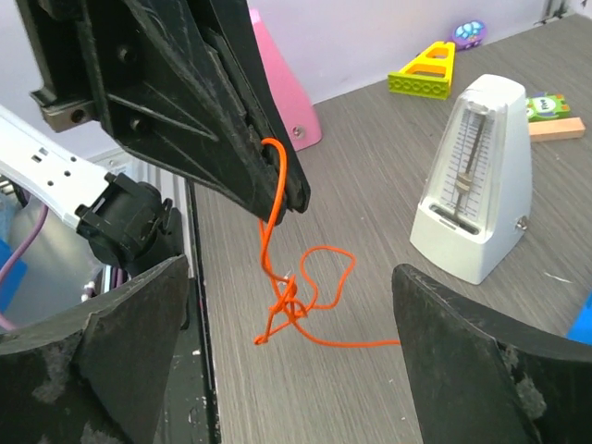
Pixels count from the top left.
Question: Which one is more in the foreground, the point at [153, 281] or the point at [552, 266]?
Answer: The point at [153, 281]

Question: From where this photo was taken, how far away is the point at [534, 135] in inches?
Answer: 20.2 in

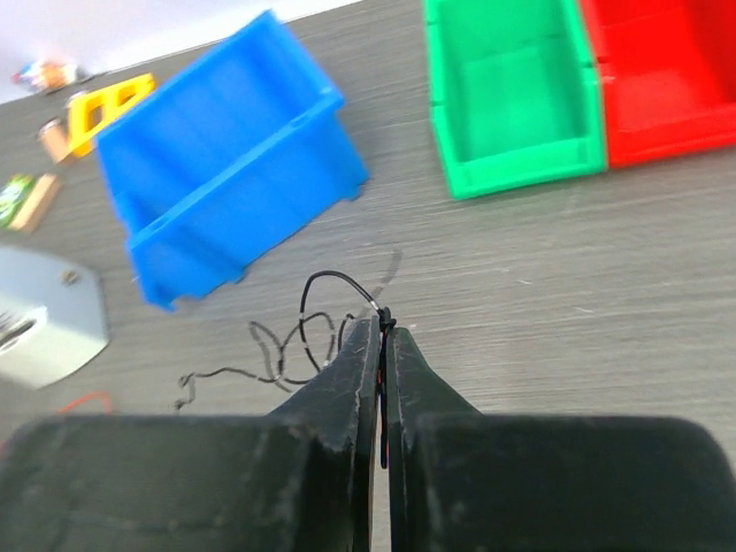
Question: Which one is more in the foreground, the point at [495, 115] or the point at [593, 232]?
Answer: The point at [593, 232]

Question: From where this photo was taken, how far away is the point at [37, 350] in inches?
Answer: 18.7 in

